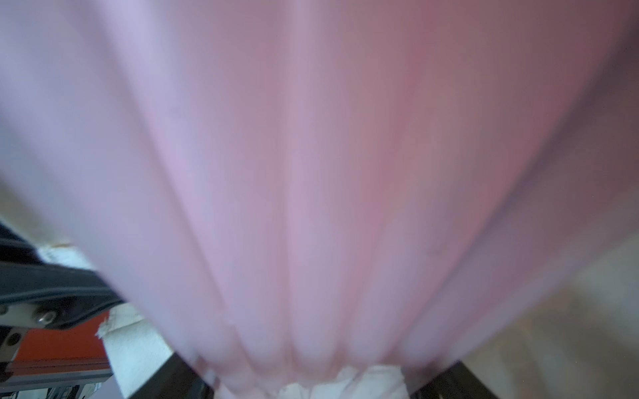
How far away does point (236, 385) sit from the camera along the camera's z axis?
63 mm

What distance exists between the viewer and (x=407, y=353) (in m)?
0.189

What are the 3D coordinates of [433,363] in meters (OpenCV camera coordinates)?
(0.033, 0.043, 0.061)

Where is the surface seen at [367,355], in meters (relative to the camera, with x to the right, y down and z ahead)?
(0.029, 0.079, 0.117)

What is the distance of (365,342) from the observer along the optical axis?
197mm

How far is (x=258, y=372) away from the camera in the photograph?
0.394 feet

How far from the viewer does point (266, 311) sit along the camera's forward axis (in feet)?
0.733

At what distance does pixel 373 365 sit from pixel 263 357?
9.5cm

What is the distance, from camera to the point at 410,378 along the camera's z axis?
0.061m

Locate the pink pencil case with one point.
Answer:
(312, 172)

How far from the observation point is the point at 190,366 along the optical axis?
2.36 inches

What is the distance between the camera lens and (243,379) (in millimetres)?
69
